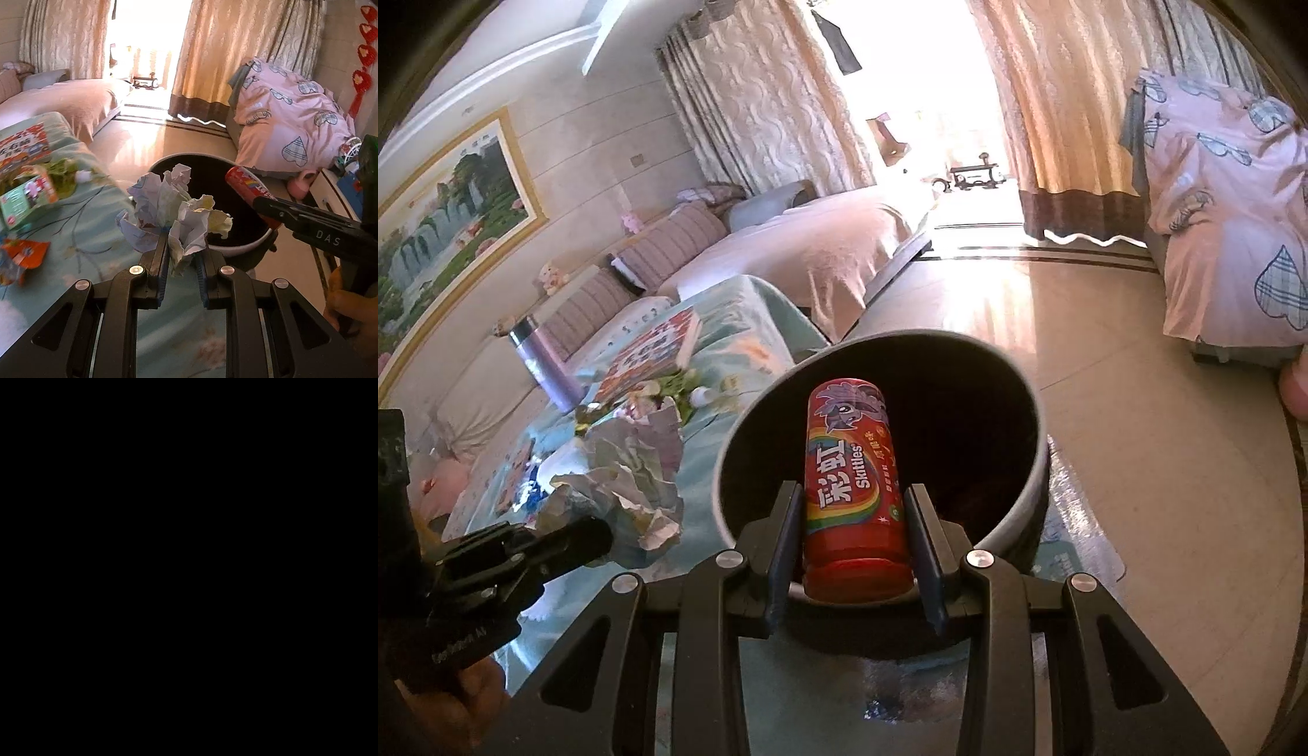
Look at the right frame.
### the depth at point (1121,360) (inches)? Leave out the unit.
30.0

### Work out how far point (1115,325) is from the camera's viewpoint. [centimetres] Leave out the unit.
86.6

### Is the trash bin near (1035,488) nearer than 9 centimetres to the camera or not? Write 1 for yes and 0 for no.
0

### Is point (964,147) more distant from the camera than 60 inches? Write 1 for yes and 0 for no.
1

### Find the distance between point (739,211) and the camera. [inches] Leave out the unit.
82.3

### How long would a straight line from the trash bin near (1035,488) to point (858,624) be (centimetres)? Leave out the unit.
9.6

